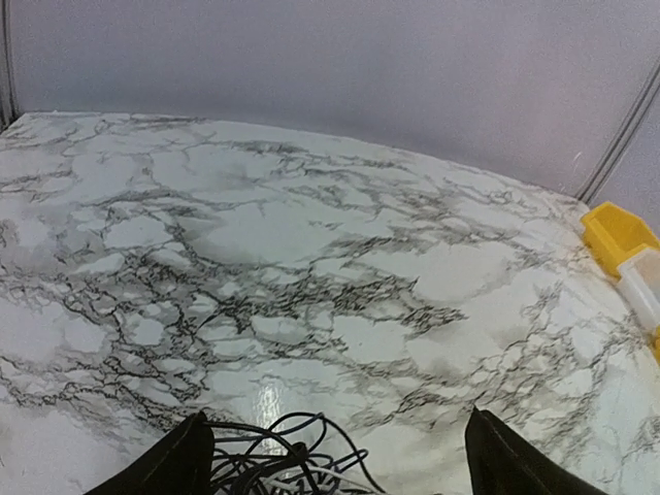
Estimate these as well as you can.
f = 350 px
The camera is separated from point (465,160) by 0.596 meters.
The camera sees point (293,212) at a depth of 0.331 meters.
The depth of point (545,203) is 0.566 meters.
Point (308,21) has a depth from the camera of 0.391 meters.
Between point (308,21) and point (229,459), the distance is 0.480 meters.
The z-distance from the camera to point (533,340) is 0.293 meters.
